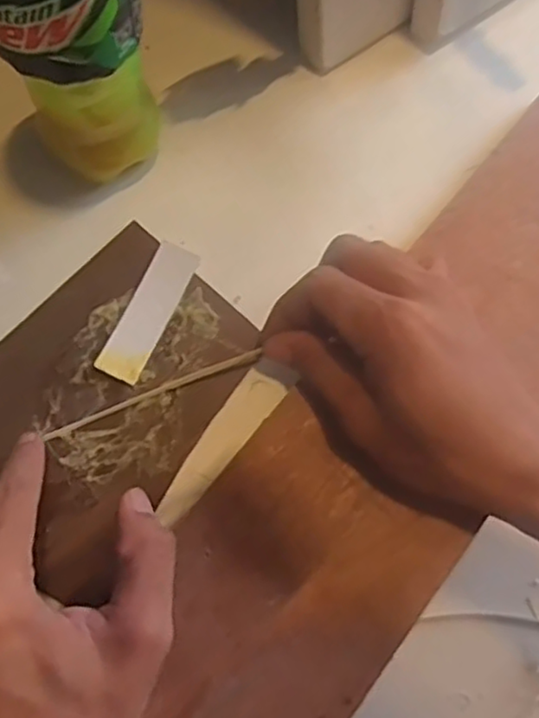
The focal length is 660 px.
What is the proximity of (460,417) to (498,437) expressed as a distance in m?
0.017

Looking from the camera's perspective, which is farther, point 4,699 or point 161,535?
point 161,535

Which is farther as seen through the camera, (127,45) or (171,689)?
(171,689)

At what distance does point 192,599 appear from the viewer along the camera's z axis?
303mm

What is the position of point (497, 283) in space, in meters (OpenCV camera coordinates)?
(0.120, -0.040, 0.346)

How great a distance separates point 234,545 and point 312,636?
2.02 inches

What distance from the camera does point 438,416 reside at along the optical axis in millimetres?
266

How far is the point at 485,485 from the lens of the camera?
10.73 inches

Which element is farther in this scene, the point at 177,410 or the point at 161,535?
the point at 177,410

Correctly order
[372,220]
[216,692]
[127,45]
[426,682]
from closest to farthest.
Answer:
[127,45] → [216,692] → [372,220] → [426,682]

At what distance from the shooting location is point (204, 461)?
322 mm

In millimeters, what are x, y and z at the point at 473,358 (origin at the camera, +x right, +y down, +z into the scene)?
(84, 0, 272)

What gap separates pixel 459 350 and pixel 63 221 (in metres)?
0.219

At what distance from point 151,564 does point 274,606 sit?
0.067 meters

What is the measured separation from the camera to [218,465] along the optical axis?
319 millimetres

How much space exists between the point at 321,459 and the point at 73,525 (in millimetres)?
121

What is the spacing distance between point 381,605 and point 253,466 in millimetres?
84

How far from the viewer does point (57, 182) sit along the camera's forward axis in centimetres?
35.8

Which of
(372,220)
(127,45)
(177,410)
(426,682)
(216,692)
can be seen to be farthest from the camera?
(426,682)

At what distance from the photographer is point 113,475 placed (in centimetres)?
32.8

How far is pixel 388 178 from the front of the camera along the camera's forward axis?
0.380 metres

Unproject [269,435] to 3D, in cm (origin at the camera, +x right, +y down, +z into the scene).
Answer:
(0.0, 3.6, 32.4)

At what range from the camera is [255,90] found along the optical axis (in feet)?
1.248
